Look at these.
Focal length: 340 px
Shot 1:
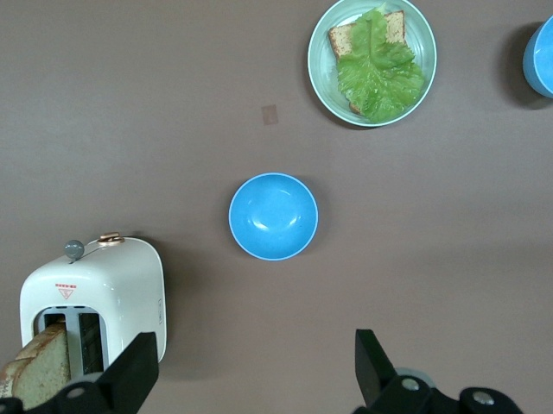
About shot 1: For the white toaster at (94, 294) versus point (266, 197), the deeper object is point (266, 197).
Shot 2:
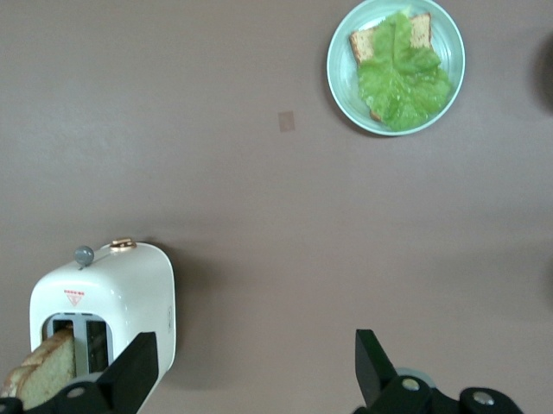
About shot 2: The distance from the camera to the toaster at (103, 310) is 40.5cm.
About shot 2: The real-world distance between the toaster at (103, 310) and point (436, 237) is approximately 49.0cm.
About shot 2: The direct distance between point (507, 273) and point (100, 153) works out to 68.9cm.
